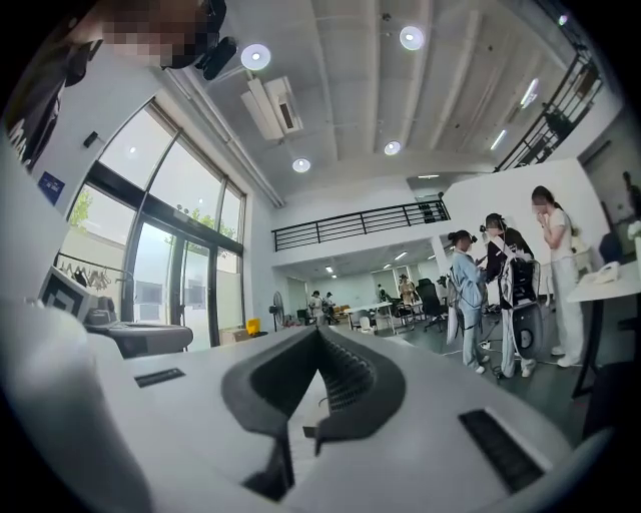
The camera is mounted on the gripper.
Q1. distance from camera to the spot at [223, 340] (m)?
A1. roughly 2.252 metres

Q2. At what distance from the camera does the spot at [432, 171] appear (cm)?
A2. roughly 457.9 centimetres

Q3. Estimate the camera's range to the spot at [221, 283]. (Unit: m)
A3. roughly 2.845 metres

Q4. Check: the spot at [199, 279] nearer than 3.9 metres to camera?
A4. yes

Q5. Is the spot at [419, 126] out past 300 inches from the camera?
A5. no

